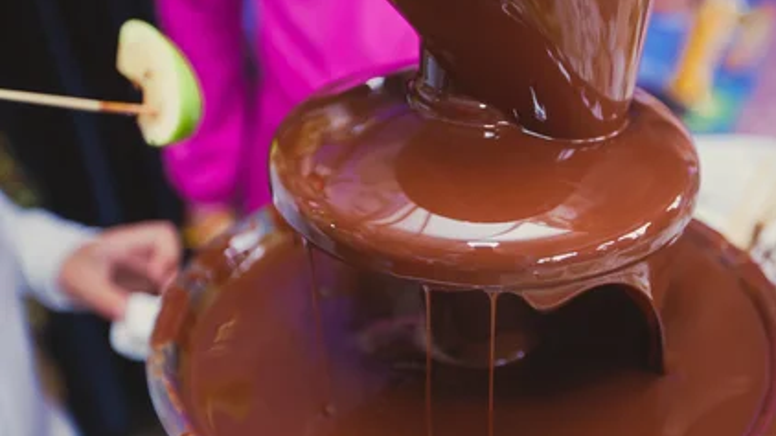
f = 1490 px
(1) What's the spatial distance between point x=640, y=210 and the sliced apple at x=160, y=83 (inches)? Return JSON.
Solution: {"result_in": 9.2}
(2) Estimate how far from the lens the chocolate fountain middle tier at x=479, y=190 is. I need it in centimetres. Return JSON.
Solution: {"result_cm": 64.9}
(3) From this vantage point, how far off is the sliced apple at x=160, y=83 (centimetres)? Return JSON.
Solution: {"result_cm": 69.6}
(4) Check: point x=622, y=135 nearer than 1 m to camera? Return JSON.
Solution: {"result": true}
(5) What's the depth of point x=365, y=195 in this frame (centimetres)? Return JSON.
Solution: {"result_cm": 64.4}
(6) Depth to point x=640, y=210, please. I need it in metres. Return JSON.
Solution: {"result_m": 0.650}
